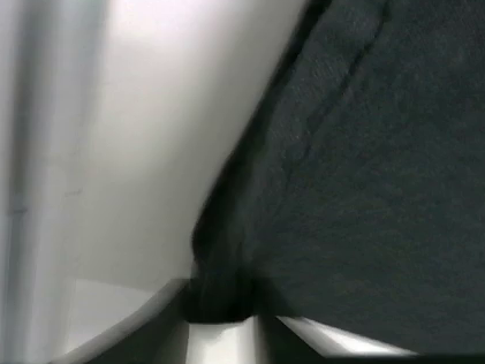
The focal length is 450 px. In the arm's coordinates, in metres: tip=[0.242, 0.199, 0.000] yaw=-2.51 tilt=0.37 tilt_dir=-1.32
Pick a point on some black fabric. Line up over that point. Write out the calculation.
Black fabric: pixel (410, 204)
Where the gripper would land: (218, 282)
Offset right in the image: about 0.067 m
Offset up in the image: about 0.020 m
Image right, in the arm's axes = (cos(yaw), sin(yaw)) = (cos(-2.51), sin(-2.51)) = (-0.807, -0.590)
Image up, in the arm's axes = (-sin(yaw), cos(yaw)) = (0.590, -0.807)
Move = offset right * image right + offset up * image up = 0.067 * (-0.807, -0.590) + 0.020 * (0.590, -0.807) = (-0.042, -0.056) m
New position = tip + move = (0.242, 0.199) + (-0.042, -0.056) = (0.200, 0.143) m
Distance to move = sqrt((-0.042)^2 + (-0.056)^2) = 0.070 m
Already lined up (within 0.02 m)? 0.070 >= 0.02, so no
